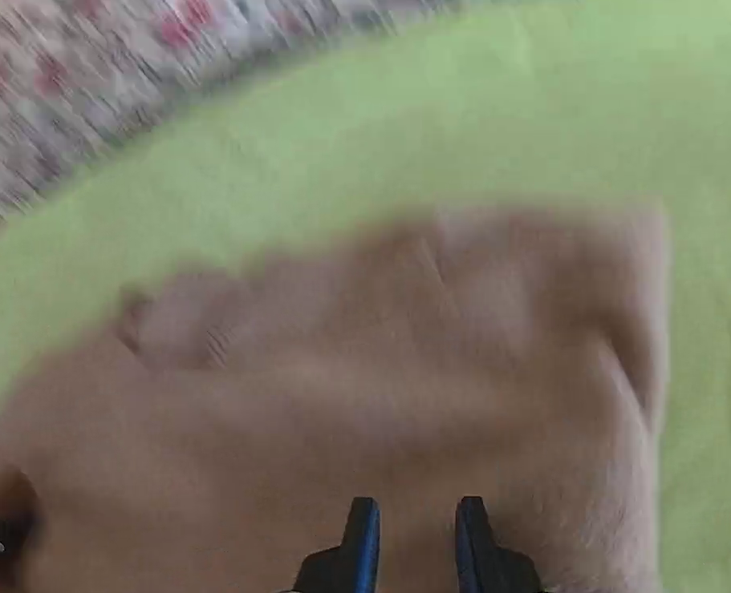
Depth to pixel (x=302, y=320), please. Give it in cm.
24.5 cm.

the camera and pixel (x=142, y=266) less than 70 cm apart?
Yes.

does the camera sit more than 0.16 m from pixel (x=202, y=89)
Yes.

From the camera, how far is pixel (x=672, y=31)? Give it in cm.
The depth is 28.4 cm.

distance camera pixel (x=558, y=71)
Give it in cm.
30.8 cm from the camera.

